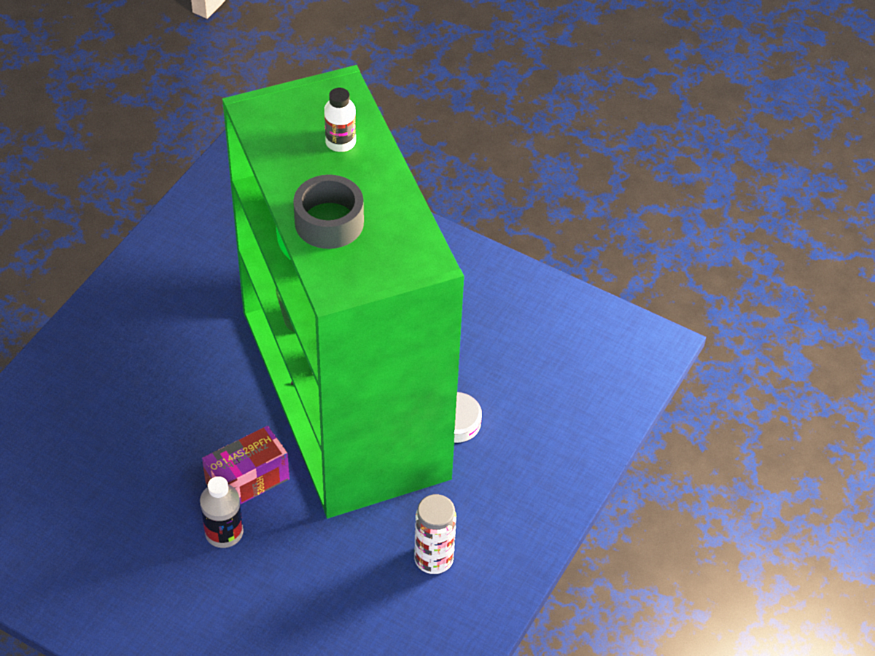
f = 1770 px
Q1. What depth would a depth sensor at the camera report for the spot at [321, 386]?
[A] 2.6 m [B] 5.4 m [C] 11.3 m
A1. A

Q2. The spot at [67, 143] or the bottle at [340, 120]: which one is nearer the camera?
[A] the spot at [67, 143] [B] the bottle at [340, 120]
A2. B

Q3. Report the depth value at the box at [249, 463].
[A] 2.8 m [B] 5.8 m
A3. A

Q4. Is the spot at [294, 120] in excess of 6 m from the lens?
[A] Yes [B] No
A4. B

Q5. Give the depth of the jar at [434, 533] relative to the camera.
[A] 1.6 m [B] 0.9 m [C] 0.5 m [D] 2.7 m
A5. D

